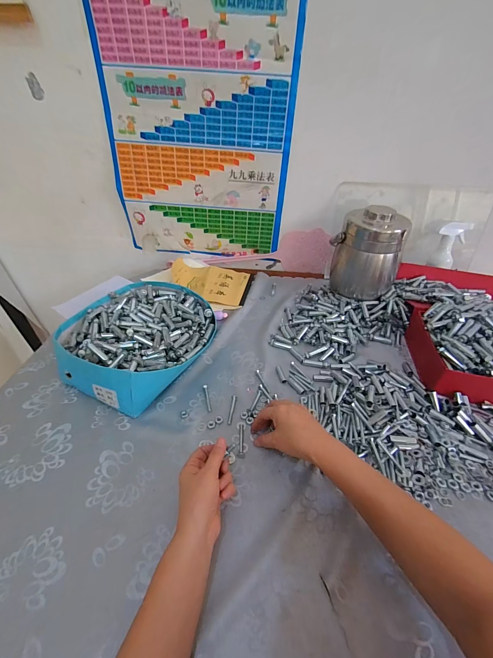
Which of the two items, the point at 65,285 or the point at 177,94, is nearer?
the point at 177,94

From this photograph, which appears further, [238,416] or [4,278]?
[4,278]

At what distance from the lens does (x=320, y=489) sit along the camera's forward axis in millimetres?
416

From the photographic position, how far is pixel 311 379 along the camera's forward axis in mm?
567

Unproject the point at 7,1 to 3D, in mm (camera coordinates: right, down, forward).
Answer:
(-496, -678, 593)

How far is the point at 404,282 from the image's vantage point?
768 millimetres

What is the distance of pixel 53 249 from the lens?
0.98m

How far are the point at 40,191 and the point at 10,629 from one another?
0.99 meters

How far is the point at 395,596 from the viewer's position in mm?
327

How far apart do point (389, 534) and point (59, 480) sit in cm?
44.3

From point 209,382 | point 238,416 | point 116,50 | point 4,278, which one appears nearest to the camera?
point 238,416

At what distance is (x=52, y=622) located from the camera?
0.31 metres

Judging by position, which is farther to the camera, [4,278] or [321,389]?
[4,278]

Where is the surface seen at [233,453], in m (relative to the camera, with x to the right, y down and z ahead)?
(-0.020, 0.196, 0.450)

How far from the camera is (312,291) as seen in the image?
31.85 inches

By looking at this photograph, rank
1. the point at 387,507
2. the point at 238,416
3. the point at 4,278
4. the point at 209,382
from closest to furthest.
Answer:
1. the point at 387,507
2. the point at 238,416
3. the point at 209,382
4. the point at 4,278

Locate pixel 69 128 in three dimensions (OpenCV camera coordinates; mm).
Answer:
(-458, -519, 742)

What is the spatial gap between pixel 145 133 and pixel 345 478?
33.75 inches

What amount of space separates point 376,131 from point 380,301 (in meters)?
0.41

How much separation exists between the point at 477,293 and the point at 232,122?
2.474 ft

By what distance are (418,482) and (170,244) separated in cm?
83.7

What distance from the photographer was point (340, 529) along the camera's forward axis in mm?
376

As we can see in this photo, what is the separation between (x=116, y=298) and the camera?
649 millimetres
